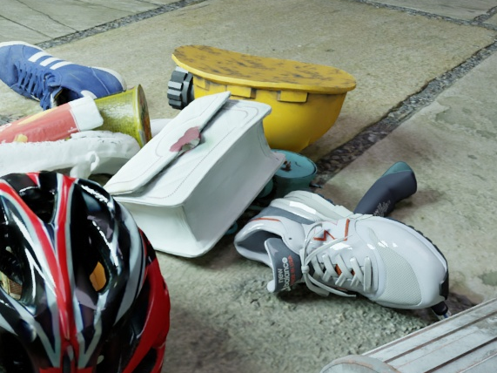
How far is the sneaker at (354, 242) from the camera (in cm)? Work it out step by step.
Edge pixels: (234, 239), (447, 265)
Actual size parallel to the image plane ≈ 22.2 cm
Size in pixels = sqrt((447 - 234)^2 + (265 - 239)^2) = 215 px
Focal length ≈ 800 px
Depth = focal length * actual size / size in pixels = 800 * 22.2 / 215 = 82.6 cm
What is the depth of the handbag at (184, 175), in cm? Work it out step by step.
Edge pixels: (141, 229), (270, 107)
Actual size parallel to the image plane ≈ 20.4 cm
Size in pixels = sqrt((270 - 141)^2 + (229 - 107)^2) = 178 px
Depth = focal length * actual size / size in pixels = 800 * 20.4 / 178 = 91.7 cm
